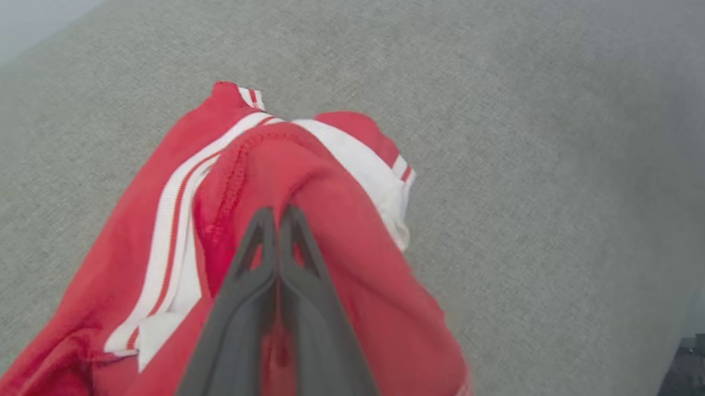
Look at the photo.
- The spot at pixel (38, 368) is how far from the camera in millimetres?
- Approx. 142 millimeters.
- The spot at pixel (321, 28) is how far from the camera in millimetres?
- Approx. 295 millimeters.
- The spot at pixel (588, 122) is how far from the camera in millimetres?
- Approx. 280 millimeters.
